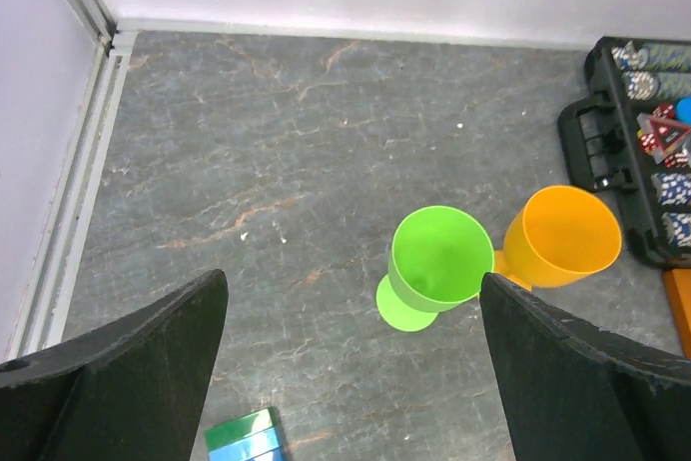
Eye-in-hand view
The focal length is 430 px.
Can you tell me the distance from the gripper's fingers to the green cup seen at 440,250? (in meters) 0.276 meters
